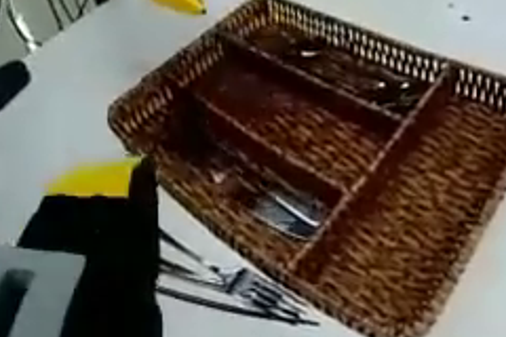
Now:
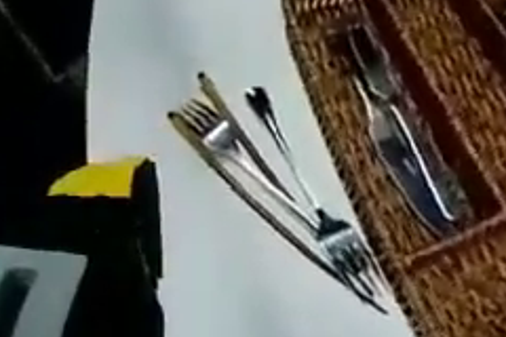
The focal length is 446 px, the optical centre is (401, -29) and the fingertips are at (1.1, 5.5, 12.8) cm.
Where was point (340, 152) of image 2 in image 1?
[209, 219]
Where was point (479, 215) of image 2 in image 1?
[331, 208]
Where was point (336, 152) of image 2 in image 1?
[205, 221]
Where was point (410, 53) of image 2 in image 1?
[225, 120]
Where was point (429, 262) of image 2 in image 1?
[320, 265]
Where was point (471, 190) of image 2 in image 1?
[322, 196]
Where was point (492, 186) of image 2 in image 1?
[334, 183]
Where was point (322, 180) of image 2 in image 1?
[208, 246]
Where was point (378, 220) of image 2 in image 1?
[264, 254]
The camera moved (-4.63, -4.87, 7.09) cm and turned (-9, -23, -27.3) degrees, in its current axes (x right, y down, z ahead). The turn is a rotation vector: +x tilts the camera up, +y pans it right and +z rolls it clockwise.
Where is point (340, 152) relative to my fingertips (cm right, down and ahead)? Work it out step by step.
Match in image 1: (209, 219)
Lens distortion: too large to triangulate
Depth by eye ≈ 29.2 cm
Right of the camera ≈ -4.3 cm
Down from the camera ≈ 12.7 cm
Offset = (right, down, depth) - fingertips = (-4.3, 12.7, 29.2) - (1.1, 5.5, 12.8) = (-5.4, 7.2, 16.4) cm
Between the fingers? no
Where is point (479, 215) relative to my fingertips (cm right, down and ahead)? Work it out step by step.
Match in image 1: (331, 208)
Lens distortion: too large to triangulate
Depth by eye ≈ 28.9 cm
Right of the camera ≈ 5.7 cm
Down from the camera ≈ 18.0 cm
Offset = (right, down, depth) - fingertips = (5.7, 18.0, 28.9) - (1.1, 5.5, 12.8) = (4.6, 12.5, 16.1) cm
Between the fingers? no
